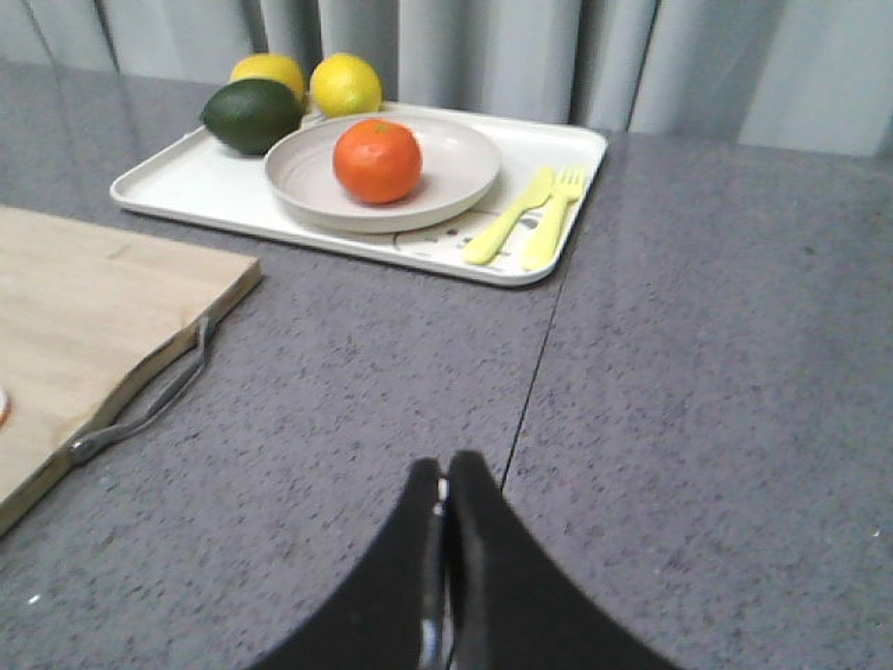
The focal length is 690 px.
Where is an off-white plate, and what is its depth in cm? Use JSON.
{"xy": [461, 159], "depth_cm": 63.2}
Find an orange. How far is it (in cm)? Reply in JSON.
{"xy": [377, 159], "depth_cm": 52.8}
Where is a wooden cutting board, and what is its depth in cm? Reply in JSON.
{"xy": [101, 303], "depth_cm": 43.9}
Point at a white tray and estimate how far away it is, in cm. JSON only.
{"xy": [193, 182], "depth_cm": 60.4}
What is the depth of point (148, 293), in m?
0.447
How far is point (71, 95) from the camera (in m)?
0.780
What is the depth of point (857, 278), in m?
0.488
